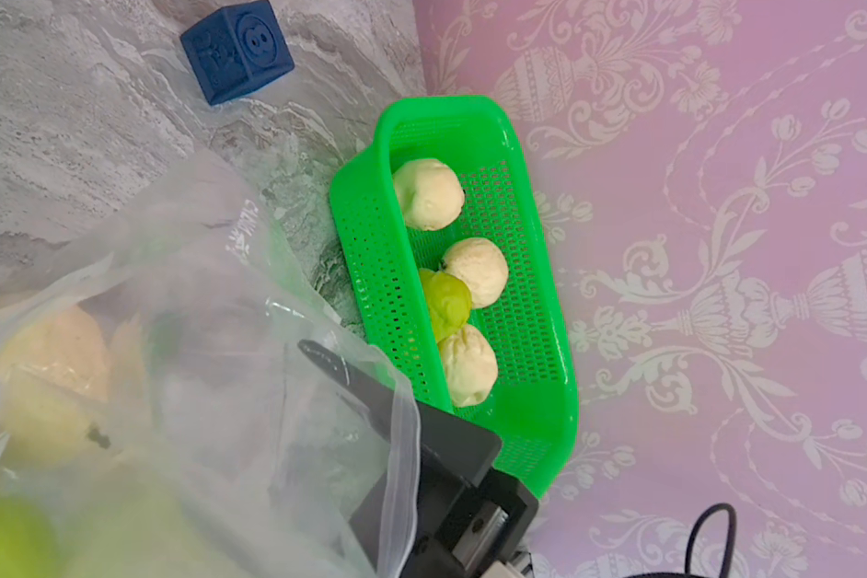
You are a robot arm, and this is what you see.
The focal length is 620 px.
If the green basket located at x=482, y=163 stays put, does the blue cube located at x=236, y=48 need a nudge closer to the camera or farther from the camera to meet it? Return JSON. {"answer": "farther"}
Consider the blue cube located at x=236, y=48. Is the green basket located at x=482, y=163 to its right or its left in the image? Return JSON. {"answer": "right"}
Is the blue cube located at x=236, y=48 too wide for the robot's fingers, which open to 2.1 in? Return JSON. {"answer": true}
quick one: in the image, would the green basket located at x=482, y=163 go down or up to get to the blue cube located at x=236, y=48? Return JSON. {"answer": "up"}
